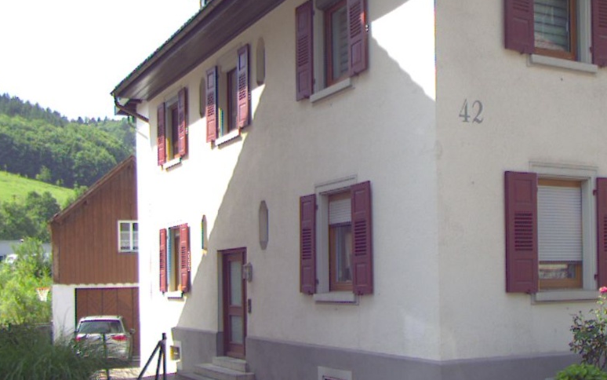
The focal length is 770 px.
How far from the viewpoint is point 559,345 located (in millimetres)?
10180

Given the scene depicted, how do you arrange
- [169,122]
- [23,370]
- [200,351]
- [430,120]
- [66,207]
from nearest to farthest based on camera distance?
[23,370], [430,120], [200,351], [169,122], [66,207]

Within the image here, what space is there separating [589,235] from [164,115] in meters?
11.4

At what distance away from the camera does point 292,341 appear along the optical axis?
12.5 m

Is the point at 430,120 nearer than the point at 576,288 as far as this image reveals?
Yes

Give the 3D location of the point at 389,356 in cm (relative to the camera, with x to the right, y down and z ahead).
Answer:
(112, 209, 991)

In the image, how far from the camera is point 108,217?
29212 mm

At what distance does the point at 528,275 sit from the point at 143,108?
1282 cm

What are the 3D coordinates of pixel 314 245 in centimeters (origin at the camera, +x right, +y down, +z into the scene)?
(18, 84, 1200)

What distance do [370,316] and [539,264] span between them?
2505 millimetres

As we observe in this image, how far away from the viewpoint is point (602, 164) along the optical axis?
35.6ft

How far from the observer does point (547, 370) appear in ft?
32.6

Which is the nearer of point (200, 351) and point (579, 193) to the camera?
point (579, 193)

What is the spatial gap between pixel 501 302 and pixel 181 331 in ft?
30.4

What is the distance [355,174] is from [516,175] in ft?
7.34

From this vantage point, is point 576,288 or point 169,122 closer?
point 576,288

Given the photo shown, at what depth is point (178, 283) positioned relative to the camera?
17.3 metres

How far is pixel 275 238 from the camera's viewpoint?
43.3ft

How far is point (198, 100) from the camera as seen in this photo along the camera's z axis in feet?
55.8

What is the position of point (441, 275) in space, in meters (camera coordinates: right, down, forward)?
(1.69, 1.01, 9.37)

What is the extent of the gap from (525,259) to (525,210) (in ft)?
2.03

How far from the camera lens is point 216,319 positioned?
15.7 m

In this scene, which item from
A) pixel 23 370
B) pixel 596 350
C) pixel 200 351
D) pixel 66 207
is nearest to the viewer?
pixel 23 370
